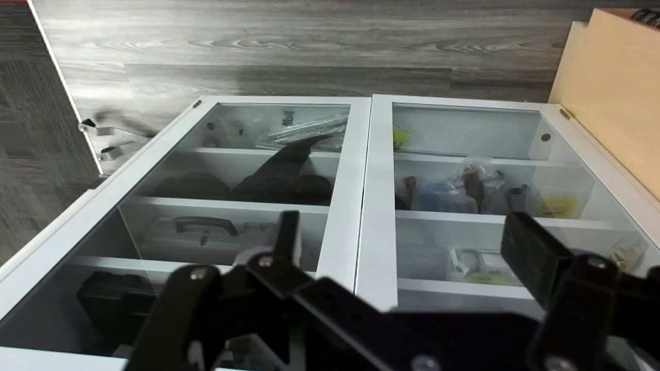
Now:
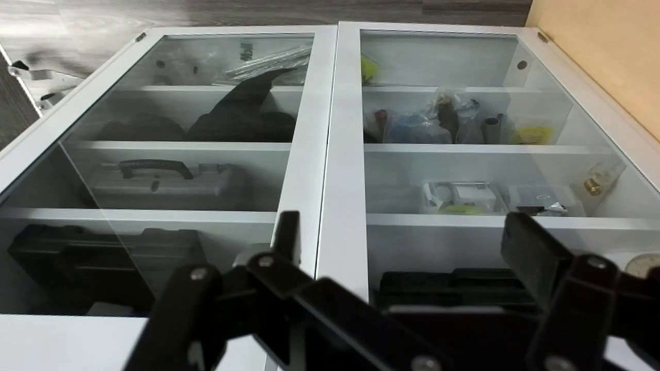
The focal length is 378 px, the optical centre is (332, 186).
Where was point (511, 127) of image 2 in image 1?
[536, 197]
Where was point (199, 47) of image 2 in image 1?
[246, 113]
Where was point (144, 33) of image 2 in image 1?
[200, 100]
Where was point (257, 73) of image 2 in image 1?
[296, 137]
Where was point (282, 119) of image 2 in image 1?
[319, 182]
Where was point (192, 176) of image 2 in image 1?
[237, 233]
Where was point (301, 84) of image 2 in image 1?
[337, 151]
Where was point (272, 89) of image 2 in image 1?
[311, 155]
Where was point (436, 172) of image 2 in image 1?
[463, 240]
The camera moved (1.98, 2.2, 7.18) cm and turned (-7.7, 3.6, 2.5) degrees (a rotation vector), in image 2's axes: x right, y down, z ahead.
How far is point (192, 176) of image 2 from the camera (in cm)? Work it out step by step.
In image 1: (237, 233)
Lens distortion: small
With the camera's turn undone = (237, 233) rotated by (7.7, -3.6, -2.5) degrees = (213, 187)
Parallax in x = 213 − 192 = 21 px
Pixels from centre = 213 − 332 = -119 px
Depth = (focal length × move right − pixels from centre × move ahead) / parallax = (378 × 1.98 − (-119) × 7.18) / 21 = (748.44 − (-854.42)) / 21 = 1602.86 / 21 = 76.3 cm
